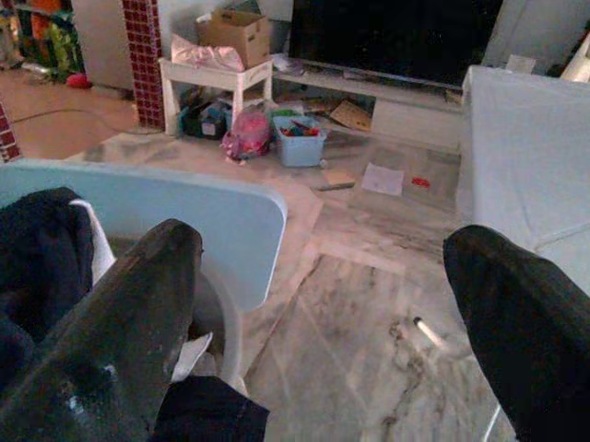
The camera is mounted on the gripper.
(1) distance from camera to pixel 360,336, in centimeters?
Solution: 109.2
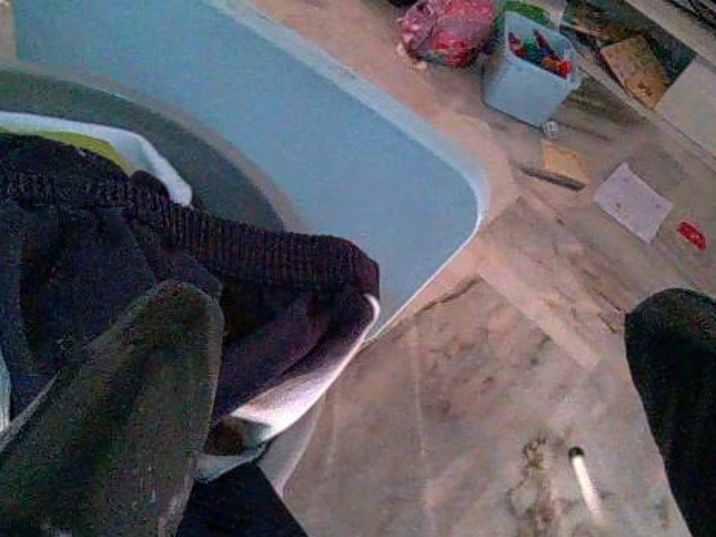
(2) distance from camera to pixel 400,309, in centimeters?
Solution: 46.2
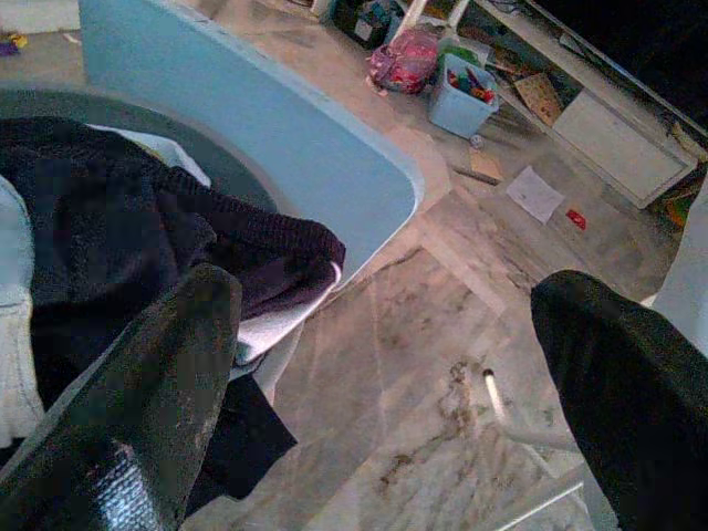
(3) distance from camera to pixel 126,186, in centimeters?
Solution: 21.4
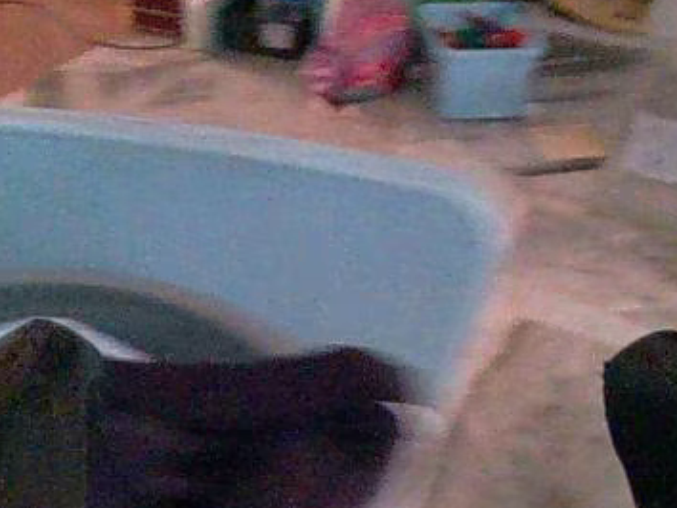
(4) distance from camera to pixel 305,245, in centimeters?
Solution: 40.4
